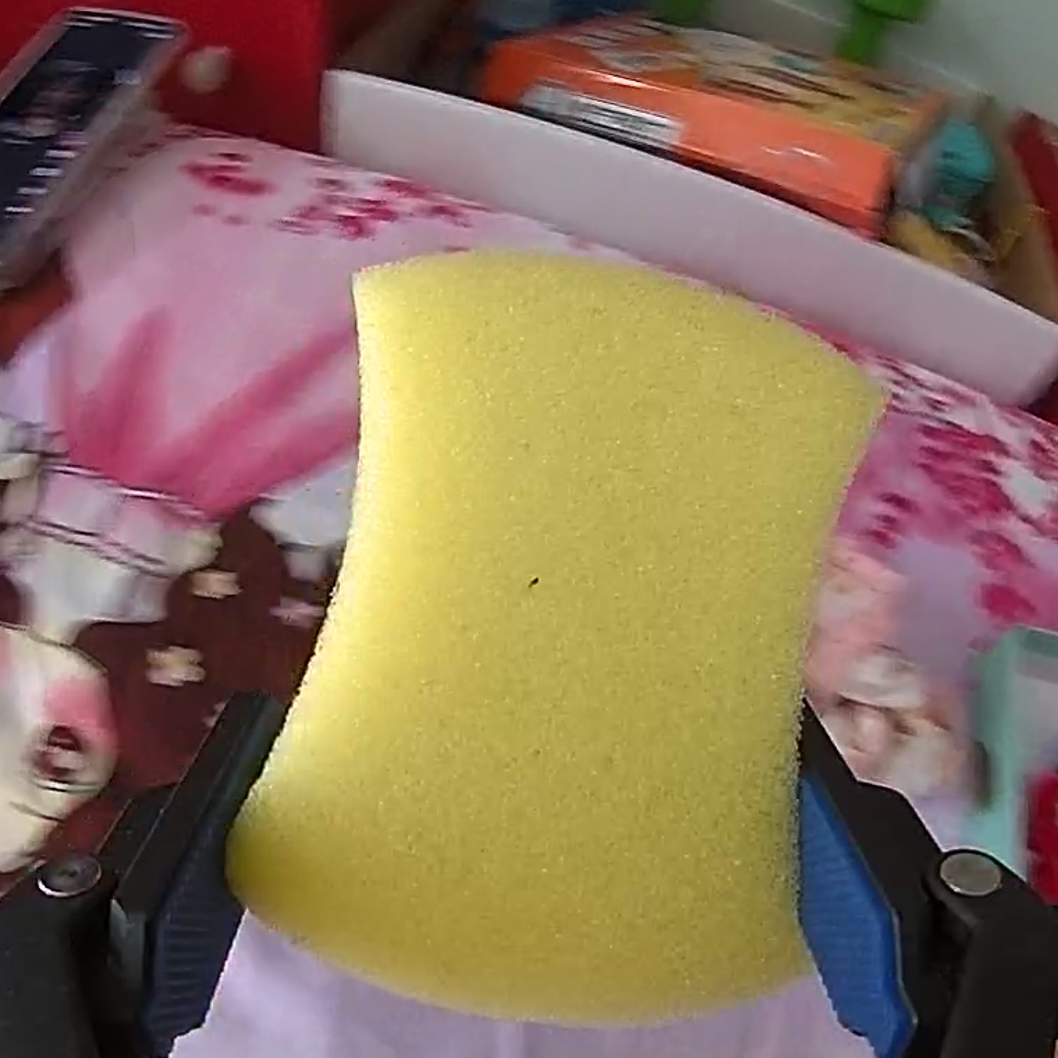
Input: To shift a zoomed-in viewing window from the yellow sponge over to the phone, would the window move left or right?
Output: left
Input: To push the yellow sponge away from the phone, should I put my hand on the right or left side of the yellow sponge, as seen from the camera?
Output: left
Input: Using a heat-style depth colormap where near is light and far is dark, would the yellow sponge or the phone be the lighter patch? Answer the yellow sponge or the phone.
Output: the yellow sponge
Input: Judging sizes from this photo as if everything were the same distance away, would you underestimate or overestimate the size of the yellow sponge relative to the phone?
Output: overestimate
